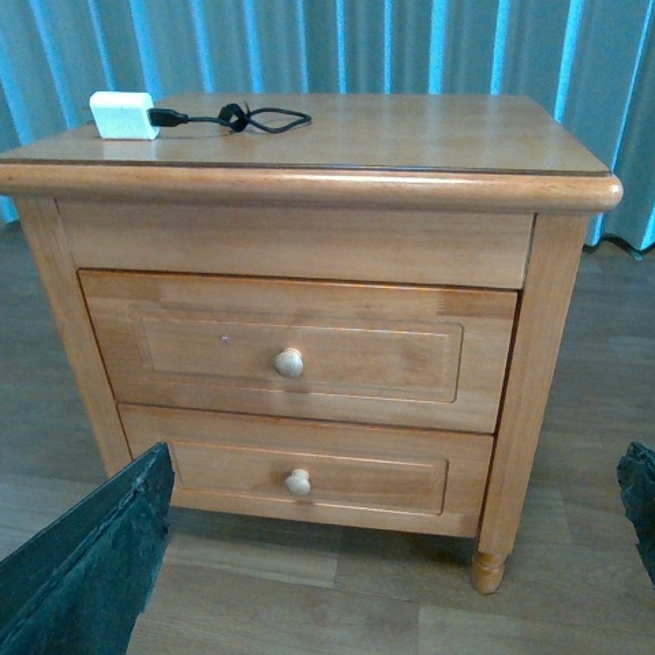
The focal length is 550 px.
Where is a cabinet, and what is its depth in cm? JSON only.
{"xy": [526, 343], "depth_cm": 44.4}
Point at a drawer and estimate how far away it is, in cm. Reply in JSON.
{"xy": [206, 348], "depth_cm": 49.7}
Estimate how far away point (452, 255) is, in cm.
41.4
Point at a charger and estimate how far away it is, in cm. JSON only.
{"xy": [124, 115], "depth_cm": 46.0}
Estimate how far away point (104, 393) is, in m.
0.55
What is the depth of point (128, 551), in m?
0.08
